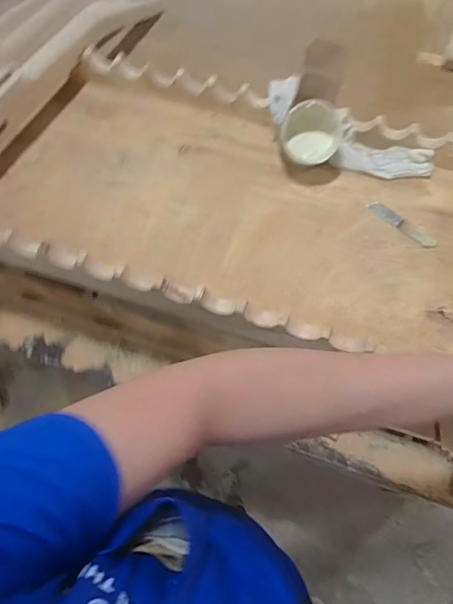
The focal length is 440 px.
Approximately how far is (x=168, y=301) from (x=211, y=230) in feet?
0.437

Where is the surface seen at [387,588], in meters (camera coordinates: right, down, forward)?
(0.444, 0.793, 1.205)

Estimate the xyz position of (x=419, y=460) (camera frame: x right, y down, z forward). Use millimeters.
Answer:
(291, 238, 655)

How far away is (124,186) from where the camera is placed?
2.072 feet

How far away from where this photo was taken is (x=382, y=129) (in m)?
0.615

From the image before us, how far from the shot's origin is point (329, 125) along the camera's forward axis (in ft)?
1.899

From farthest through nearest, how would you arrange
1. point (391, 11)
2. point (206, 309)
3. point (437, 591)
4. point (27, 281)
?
point (437, 591)
point (391, 11)
point (27, 281)
point (206, 309)

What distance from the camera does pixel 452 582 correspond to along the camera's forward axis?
1.276 metres

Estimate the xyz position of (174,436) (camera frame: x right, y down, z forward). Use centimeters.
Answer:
(-3.4, 8.8, 28.6)

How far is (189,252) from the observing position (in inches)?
23.00

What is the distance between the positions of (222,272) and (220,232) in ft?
0.207

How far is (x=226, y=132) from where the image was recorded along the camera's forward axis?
0.655 metres

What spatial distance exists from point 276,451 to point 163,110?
1.010 m

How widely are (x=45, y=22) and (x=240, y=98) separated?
318 millimetres

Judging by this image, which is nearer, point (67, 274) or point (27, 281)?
point (67, 274)

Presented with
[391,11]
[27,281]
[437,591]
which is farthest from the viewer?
[437,591]

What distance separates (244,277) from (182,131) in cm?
25.7

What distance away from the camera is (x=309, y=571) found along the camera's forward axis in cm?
118.1

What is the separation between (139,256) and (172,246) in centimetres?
4.7

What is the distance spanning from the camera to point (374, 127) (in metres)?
0.617

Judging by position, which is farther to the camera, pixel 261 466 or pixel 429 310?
pixel 261 466

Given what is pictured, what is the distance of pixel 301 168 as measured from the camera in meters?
0.632

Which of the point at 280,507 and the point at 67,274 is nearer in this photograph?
the point at 67,274
